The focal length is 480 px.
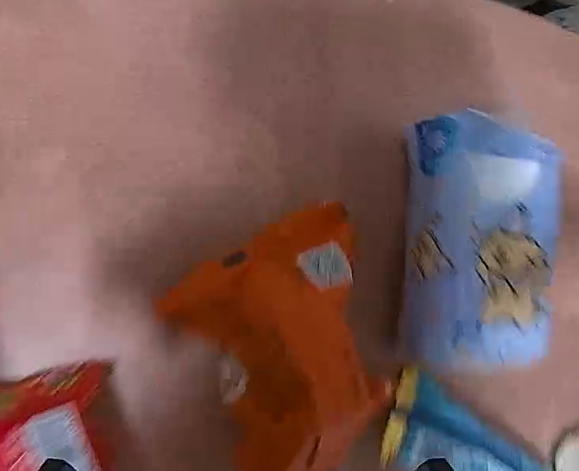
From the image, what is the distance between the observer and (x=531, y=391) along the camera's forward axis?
0.207m

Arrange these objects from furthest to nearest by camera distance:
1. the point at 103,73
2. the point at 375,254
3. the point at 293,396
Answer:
the point at 375,254
the point at 103,73
the point at 293,396

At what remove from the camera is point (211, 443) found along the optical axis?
16.9cm

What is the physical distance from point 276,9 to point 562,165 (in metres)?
0.153

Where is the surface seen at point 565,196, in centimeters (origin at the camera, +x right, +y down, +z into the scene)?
(13.8, -2.6, 21.4)

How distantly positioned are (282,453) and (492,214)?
112 mm

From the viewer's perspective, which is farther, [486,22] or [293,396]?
[486,22]

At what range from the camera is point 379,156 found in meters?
0.188

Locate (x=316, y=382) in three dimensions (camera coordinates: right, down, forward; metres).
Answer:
(0.008, 0.043, 0.139)

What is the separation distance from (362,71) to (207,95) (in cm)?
6.3

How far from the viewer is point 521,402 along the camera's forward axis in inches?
8.10

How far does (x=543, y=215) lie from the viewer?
0.568 ft

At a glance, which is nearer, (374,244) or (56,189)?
(56,189)

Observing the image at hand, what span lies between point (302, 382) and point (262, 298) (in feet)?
0.093

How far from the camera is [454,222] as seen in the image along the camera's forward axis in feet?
0.541

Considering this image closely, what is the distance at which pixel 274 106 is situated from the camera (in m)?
0.178

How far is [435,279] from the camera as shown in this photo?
16.6 cm

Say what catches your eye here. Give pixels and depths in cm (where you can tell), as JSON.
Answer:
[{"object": "red pack", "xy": [31, 461]}, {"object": "pink rug", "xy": [162, 109], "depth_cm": 16.8}, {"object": "light blue tissue pack", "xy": [481, 244], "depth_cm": 16.6}, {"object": "orange pack", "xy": [281, 346], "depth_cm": 14.2}]
